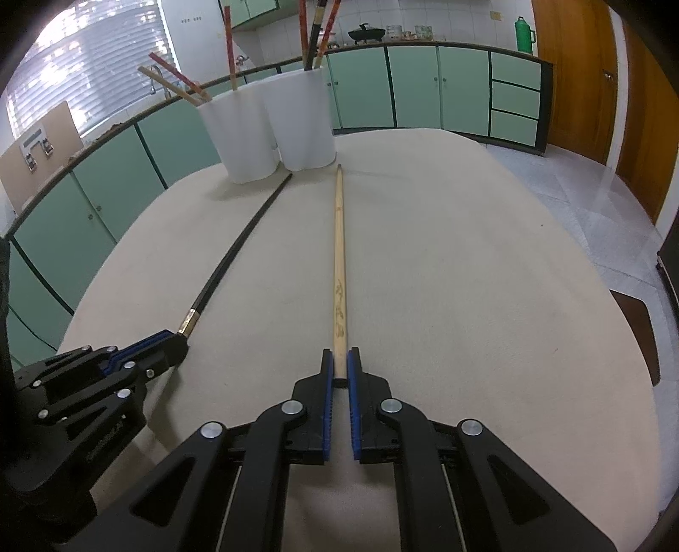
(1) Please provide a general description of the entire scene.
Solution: The view shows a kitchen with pale green cabinets along the walls, a window with blinds on the left and wooden doors on the right. In the foreground, black mechanical grippers reach over a light-coloured table on which slender sticks and containers are placed.
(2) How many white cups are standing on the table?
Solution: There are two white cups standing on the table.
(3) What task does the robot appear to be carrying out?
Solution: The robot appears to be picking up chopsticks from the table, probably to sort them into containers.
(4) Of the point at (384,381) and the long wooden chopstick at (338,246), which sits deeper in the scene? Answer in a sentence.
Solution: Of the point at (384,381) and the long wooden chopstick at (338,246), the more remote from the camera is the long wooden chopstick at (338,246).
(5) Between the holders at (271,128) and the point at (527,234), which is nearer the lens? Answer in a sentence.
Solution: Weighing the point at (527,234) against the holders at (271,128) for camera distance, the nearer is the point at (527,234).
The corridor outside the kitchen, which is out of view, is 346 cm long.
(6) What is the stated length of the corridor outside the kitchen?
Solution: The stated length of the corridor is 346 cm.
